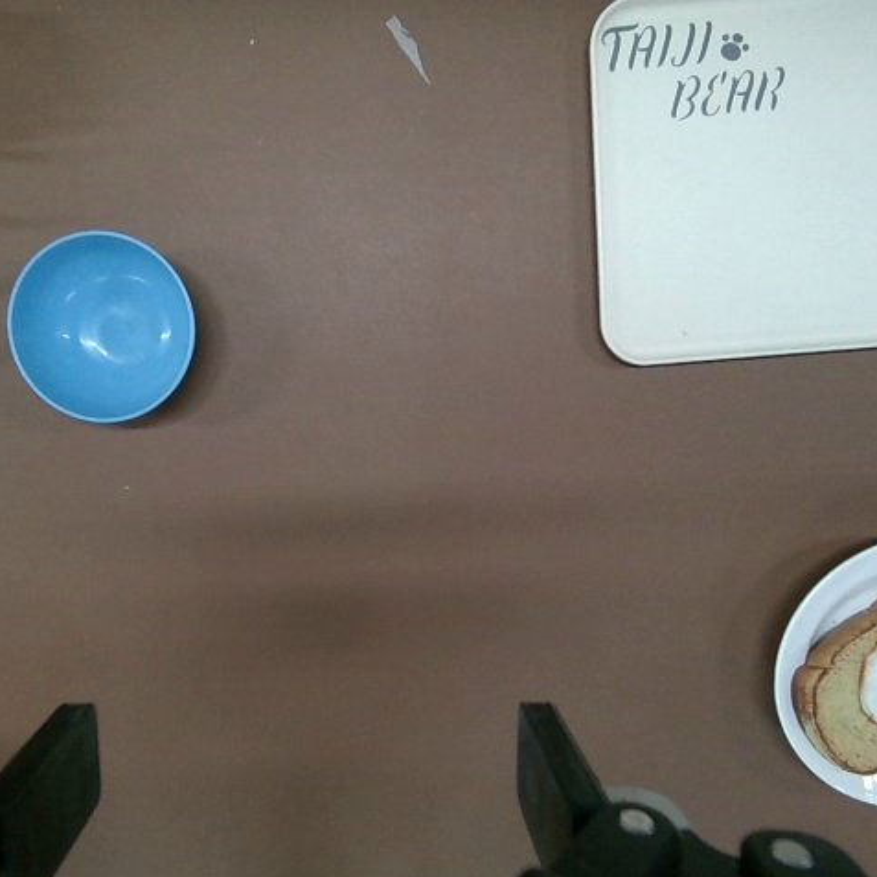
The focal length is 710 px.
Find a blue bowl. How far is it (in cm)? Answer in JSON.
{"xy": [102, 313], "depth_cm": 54.4}
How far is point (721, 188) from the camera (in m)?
0.531
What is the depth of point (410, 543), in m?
0.569
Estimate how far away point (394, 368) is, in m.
0.552
